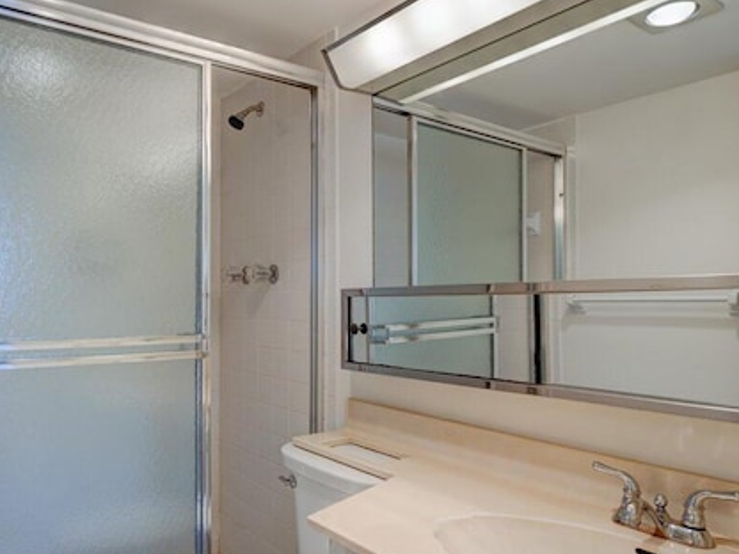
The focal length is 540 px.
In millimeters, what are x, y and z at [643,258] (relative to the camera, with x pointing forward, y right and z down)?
(1260, 588, -35)

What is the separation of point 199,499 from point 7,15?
1.46m

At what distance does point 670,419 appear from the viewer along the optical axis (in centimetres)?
113

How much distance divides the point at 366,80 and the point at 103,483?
1.44 meters

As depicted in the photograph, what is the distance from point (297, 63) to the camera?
83.4 inches

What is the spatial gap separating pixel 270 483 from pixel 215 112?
1.67 m

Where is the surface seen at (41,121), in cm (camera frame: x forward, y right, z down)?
(136, -87, -41)

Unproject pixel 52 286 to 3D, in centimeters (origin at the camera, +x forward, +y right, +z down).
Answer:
(136, -86, 3)

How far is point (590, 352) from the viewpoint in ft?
4.24

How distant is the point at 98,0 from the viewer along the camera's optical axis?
5.63 feet

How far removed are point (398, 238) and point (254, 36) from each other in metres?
0.93

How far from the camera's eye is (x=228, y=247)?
2.45 metres

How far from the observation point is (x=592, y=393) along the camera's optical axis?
1221 mm

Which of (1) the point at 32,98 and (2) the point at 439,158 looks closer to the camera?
(1) the point at 32,98

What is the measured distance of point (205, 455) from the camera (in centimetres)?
163

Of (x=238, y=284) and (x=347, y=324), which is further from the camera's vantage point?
(x=238, y=284)

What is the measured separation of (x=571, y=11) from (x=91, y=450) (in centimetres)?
167

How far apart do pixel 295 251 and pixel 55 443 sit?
105cm

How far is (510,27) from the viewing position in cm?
146

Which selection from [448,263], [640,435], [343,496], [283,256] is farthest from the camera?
[283,256]

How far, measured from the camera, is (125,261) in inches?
58.5

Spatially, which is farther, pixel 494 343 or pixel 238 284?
pixel 238 284

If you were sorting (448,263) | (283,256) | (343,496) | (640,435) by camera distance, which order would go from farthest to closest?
(283,256) > (448,263) > (343,496) > (640,435)
